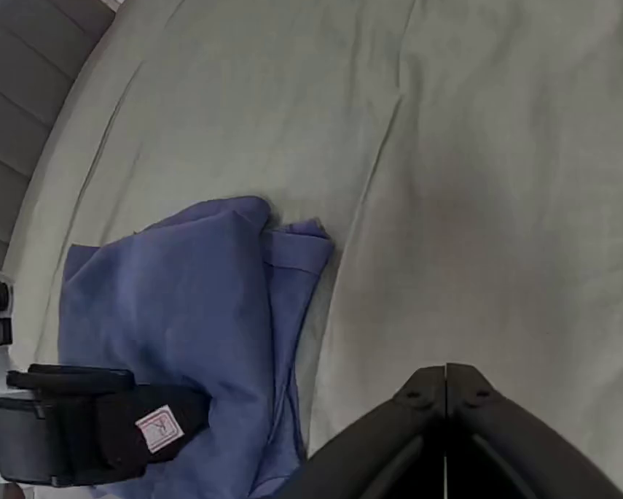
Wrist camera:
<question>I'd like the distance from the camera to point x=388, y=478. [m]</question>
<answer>0.066 metres.</answer>
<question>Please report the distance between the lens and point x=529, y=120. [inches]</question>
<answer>6.7 inches.</answer>
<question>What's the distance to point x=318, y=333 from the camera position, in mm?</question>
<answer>209 millimetres.</answer>
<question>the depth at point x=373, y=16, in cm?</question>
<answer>27.3 centimetres.</answer>
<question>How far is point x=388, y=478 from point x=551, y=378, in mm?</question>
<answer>103 millimetres.</answer>
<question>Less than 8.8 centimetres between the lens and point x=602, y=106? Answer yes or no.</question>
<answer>No.</answer>
